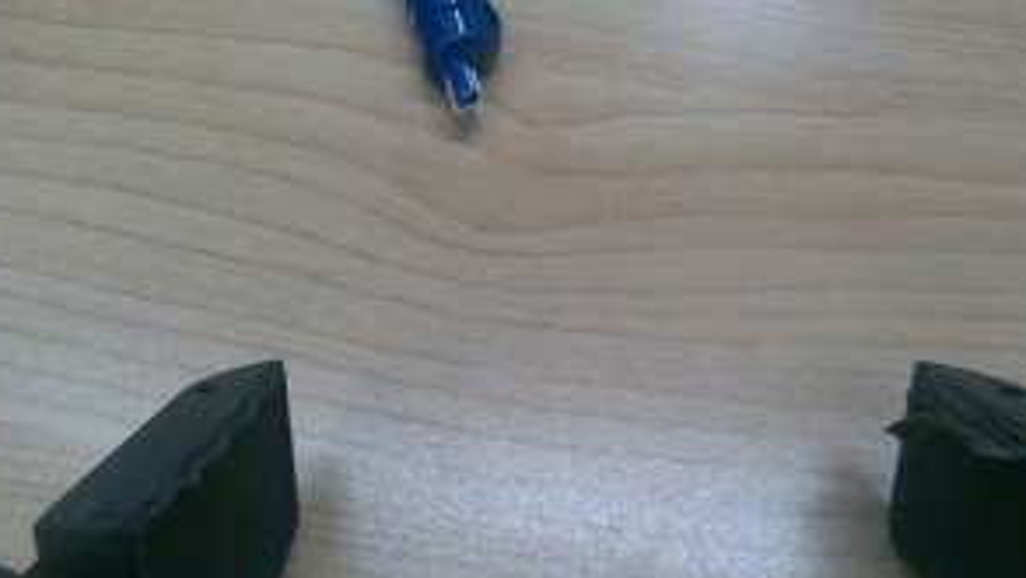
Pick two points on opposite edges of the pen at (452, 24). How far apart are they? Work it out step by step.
True size: about 1.6 cm
Edge pixels: (413, 34), (495, 14)
Apparent size = sqrt((495 - 413)^2 + (34 - 14)^2) = 84 px
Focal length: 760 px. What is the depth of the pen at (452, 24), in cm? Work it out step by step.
Depth = focal length * true size / apparent size = 760 * 1.6 / 84 = 14.5 cm
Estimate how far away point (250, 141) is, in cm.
13.6
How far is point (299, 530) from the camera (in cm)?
10.3
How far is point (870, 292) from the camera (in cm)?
12.1
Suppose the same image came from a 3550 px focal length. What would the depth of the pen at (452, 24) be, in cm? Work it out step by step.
Depth = focal length * true size / apparent size = 3550 * 1.6 / 84 = 67.6 cm
